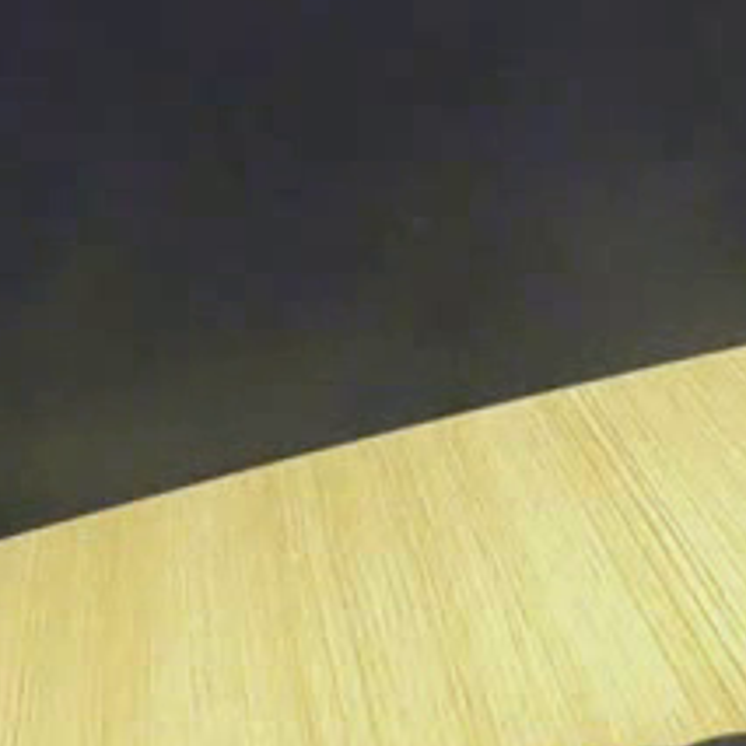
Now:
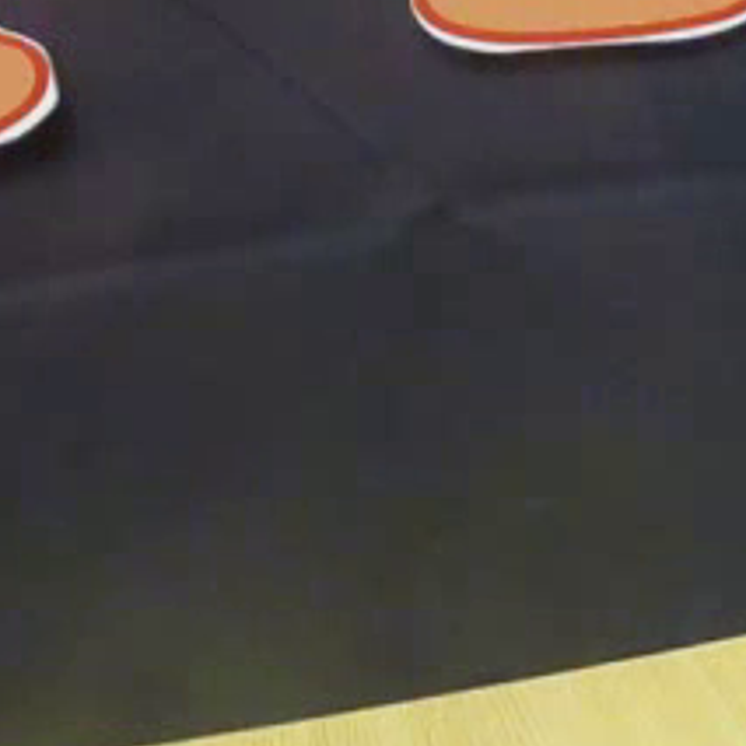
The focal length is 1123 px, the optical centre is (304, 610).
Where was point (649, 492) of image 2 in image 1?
out of view
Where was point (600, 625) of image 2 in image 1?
out of view
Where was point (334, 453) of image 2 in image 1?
out of view
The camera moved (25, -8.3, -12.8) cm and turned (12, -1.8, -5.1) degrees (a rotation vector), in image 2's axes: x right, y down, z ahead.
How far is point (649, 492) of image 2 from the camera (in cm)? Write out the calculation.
Same point in image 1: out of view, so can't triangulate
Depth by eye ≈ 56.4 cm
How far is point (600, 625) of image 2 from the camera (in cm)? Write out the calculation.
Same point in image 1: out of view, so can't triangulate
Depth by eye ≈ 62.1 cm
